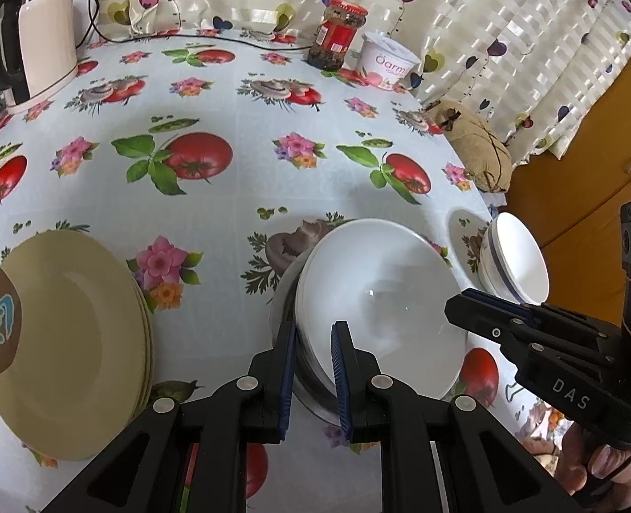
Input: I'd like the distance from the camera to the small patterned plate @ (502, 270).
A) 351 mm
B) 220 mm
C) 560 mm
D) 138 mm
Output: B) 220 mm
Input: The red-lidded jar @ (339, 33) or the large white bowl @ (380, 291), which one's closer?
A) the red-lidded jar
B) the large white bowl
Output: B) the large white bowl
Input: Is the yogurt tub @ (390, 62) farther from the camera than the spot at (149, 364), or is it the other way around?
A) the yogurt tub @ (390, 62)
B) the spot at (149, 364)
Output: A) the yogurt tub @ (390, 62)
Input: Which has the lower depth value, the spot at (249, 185) or the spot at (269, 61)?
A) the spot at (269, 61)
B) the spot at (249, 185)
Output: B) the spot at (249, 185)
Input: Compute the depth of the spot at (144, 145) in camera coordinates.
A) 348 mm
B) 213 mm
Output: B) 213 mm
Input: How far does the red-lidded jar @ (339, 33) sit from the large white bowl @ (380, 291)?
A) 408 mm
B) 734 mm
Output: A) 408 mm
